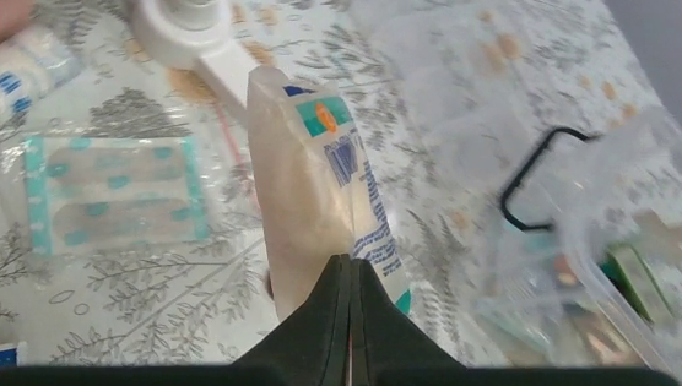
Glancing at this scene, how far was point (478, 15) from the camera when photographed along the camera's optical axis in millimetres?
495

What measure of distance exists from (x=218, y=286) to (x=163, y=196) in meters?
0.061

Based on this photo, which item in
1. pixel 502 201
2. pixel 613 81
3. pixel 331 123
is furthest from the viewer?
pixel 613 81

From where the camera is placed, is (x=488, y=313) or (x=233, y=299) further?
(x=488, y=313)

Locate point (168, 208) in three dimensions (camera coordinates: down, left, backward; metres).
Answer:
(0.009, 0.099, -0.307)

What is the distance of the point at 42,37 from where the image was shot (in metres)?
0.277

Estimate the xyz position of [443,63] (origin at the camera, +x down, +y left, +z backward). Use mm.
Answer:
(-112, -88, -452)

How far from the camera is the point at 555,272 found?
398 millimetres

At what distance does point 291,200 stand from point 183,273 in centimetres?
18.1

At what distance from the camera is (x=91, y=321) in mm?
272

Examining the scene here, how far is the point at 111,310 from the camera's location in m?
0.278

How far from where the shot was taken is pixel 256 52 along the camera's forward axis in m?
0.370

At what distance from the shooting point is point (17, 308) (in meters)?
0.260

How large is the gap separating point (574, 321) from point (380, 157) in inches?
7.60

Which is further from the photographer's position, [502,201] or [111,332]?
[502,201]

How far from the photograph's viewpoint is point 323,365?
76 mm

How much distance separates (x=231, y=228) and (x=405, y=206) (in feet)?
0.428

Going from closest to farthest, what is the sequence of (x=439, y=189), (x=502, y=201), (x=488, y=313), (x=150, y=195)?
(x=150, y=195) → (x=502, y=201) → (x=488, y=313) → (x=439, y=189)

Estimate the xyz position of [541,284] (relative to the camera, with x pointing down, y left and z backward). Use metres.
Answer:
(0.069, -0.151, -0.390)

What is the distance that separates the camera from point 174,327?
289 mm

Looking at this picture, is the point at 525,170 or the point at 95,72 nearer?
the point at 95,72

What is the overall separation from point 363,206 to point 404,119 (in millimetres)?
273
